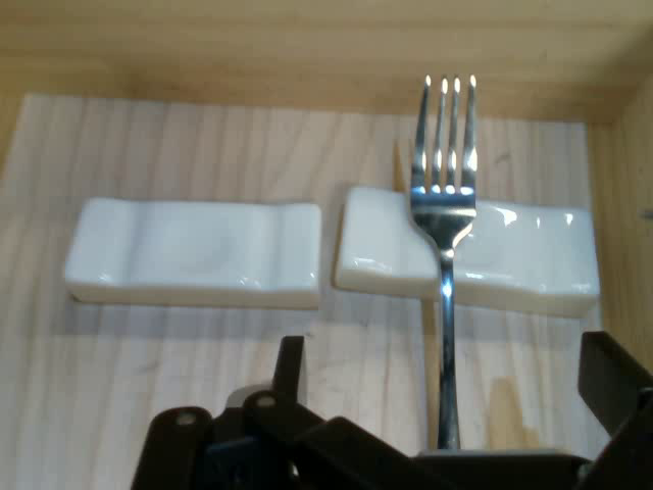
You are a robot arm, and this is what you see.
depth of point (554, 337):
263 mm
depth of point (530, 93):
282 mm
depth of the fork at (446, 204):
255 mm
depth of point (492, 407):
252 mm
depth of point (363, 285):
265 mm
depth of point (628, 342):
252 mm
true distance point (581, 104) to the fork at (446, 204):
88 mm
